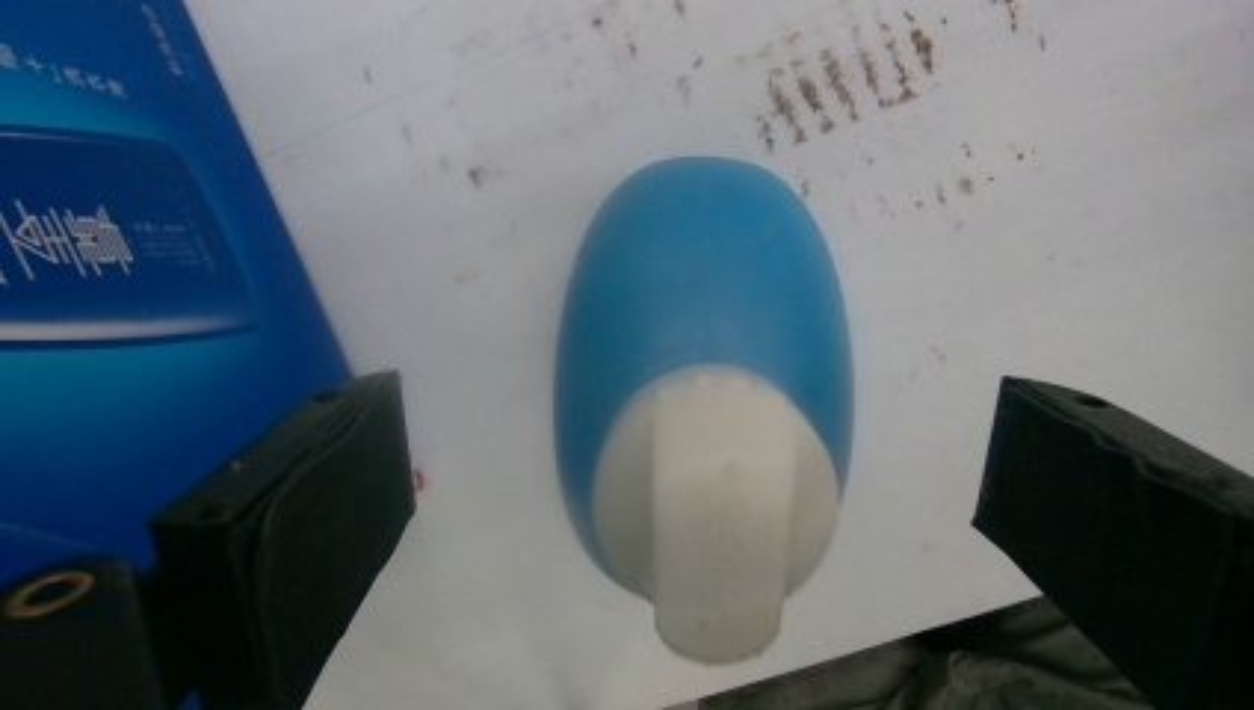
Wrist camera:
(1) Set the gripper width for the white cap: how wide is it in centimeters? Return JSON.
Solution: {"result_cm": 3.1}
